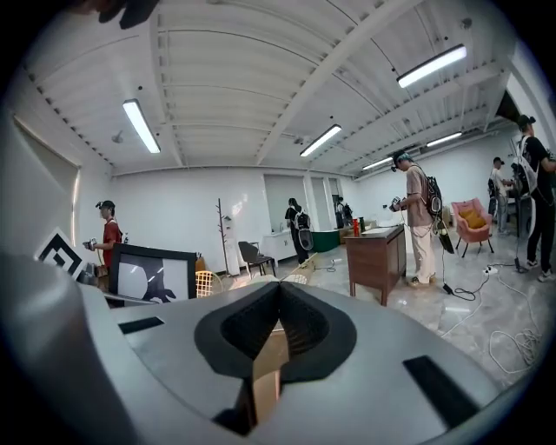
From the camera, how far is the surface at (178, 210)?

Relative to the camera, the surface at (178, 210) sits at a depth of 2.79 m.

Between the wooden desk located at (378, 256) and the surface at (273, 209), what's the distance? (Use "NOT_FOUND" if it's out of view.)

In the real scene, the wooden desk located at (378, 256) and the surface at (273, 209) are separated by 3.10 m, point to point.

